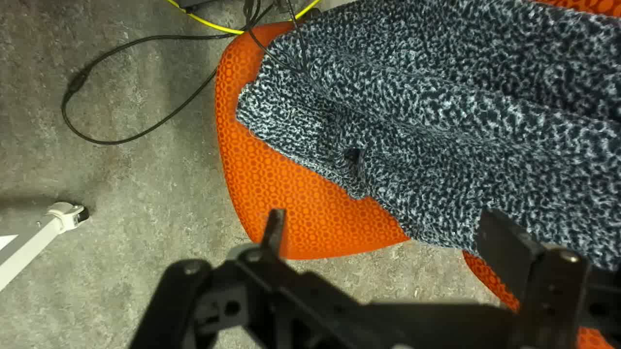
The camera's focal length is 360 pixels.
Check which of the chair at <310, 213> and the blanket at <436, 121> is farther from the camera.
chair
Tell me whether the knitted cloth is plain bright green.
No, it is speckled black and white.
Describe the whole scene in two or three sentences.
The camera looks down at an orange patterned chair with a speckled black-and-white knitted cloth draped over it. Black and yellow cables run near the chair on a grey floor, and a white leg-like part shows at the left. Dark gripper parts fill the bottom of the view.
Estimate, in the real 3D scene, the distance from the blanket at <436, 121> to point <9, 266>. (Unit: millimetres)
1018
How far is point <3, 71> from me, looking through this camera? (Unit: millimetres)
1047
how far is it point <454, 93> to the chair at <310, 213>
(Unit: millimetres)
427
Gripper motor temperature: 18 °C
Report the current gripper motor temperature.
18 °C
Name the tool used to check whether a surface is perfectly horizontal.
A spirit level.
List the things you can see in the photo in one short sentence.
I can see an orange chair, a speckled black-and-white knitted cloth, black and yellow cables, a white leg-like part and black gripper parts over a grey floor.
